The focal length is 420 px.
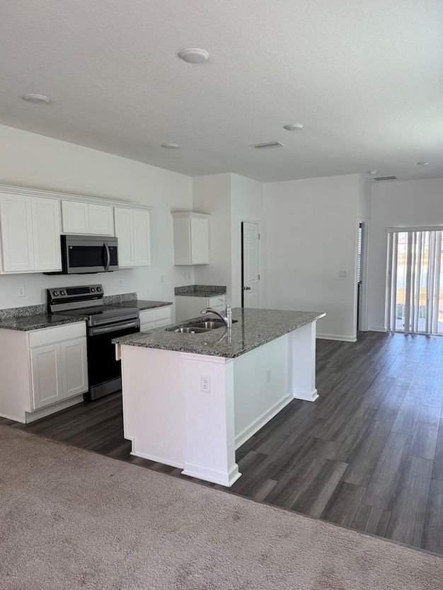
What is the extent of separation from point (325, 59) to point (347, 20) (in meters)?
0.45

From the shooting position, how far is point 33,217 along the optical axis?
3950 millimetres

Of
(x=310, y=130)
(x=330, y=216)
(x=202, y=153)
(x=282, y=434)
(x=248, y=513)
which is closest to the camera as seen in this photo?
(x=248, y=513)

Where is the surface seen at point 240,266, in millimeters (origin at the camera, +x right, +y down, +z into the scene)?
(323, -476, 6904)

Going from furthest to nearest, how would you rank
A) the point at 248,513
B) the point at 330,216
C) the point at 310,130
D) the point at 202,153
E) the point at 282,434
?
the point at 330,216 → the point at 202,153 → the point at 310,130 → the point at 282,434 → the point at 248,513

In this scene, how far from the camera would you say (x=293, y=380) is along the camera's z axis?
14.4ft

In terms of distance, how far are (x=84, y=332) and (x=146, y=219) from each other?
1873 mm

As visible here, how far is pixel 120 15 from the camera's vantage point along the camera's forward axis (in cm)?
216

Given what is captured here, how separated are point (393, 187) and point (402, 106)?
171 inches

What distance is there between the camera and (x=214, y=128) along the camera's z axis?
4.12 meters

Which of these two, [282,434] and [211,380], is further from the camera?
[282,434]

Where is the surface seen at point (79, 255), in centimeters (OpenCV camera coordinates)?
(-152, -43, 444)

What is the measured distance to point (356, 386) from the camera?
186 inches

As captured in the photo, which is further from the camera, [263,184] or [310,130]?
[263,184]

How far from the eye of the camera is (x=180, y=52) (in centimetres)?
255

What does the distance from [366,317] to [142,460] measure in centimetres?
592

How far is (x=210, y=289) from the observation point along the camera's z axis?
6.82m

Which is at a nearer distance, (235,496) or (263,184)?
(235,496)

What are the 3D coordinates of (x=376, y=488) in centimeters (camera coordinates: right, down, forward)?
(102, 128, 274)

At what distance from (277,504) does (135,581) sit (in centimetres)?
97

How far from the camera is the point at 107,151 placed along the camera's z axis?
5.08 m

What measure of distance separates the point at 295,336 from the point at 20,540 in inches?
115

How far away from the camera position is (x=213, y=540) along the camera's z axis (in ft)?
7.33
